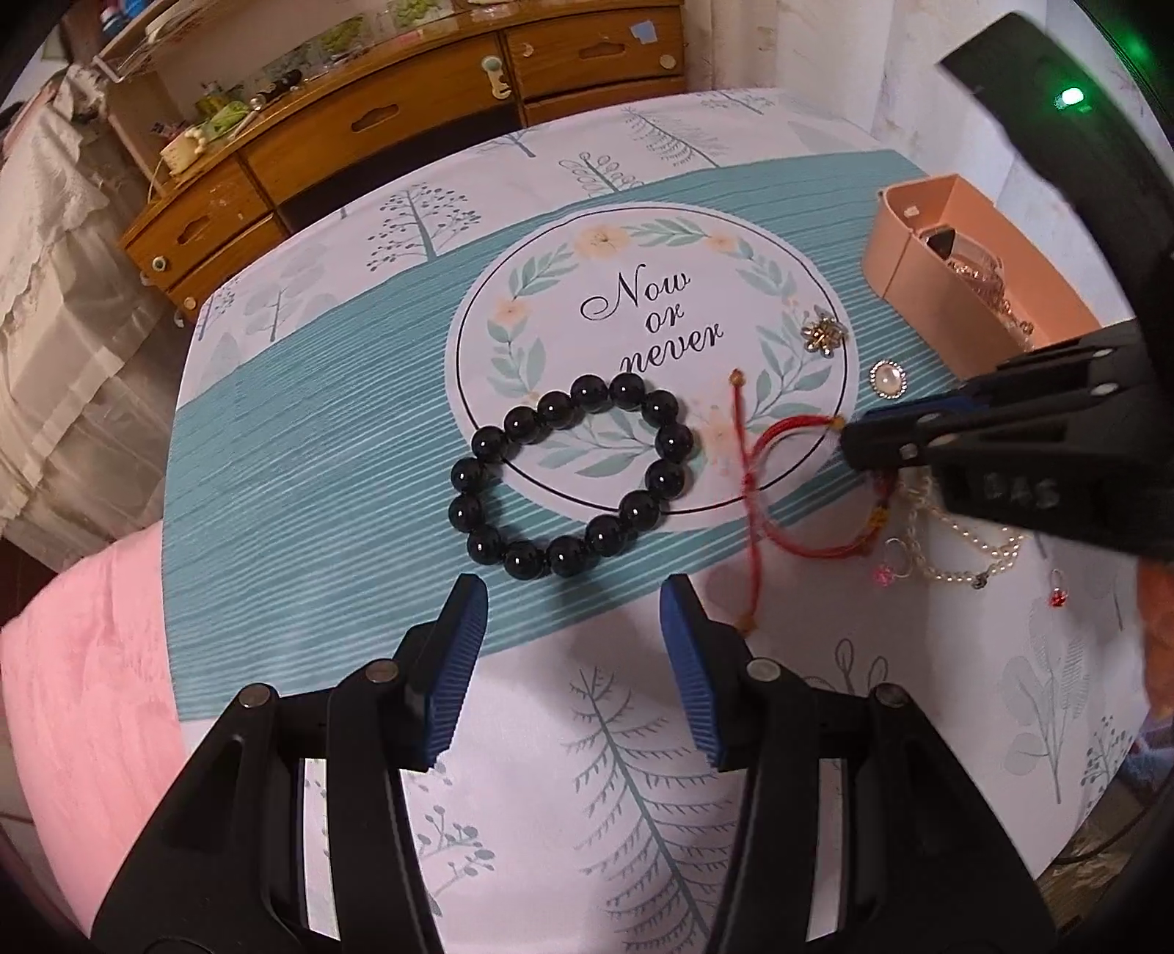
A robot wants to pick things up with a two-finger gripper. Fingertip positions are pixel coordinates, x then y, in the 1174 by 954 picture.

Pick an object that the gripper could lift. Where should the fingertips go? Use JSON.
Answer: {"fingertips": [[525, 396], [631, 575]]}

